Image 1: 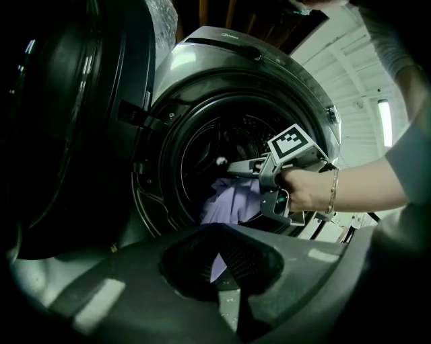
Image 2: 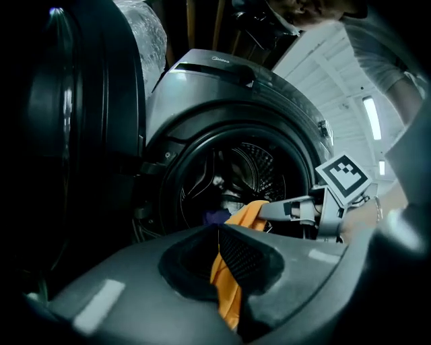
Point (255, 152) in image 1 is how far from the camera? 652 mm.
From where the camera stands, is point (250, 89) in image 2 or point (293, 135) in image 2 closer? I'd say point (250, 89) in image 2.
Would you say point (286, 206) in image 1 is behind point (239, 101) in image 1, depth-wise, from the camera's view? nope
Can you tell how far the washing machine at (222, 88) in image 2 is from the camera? That's 165 mm.
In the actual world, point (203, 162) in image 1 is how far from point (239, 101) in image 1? Best guess: 459 mm.
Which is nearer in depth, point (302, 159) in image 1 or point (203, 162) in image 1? Point (302, 159) in image 1, it seems.
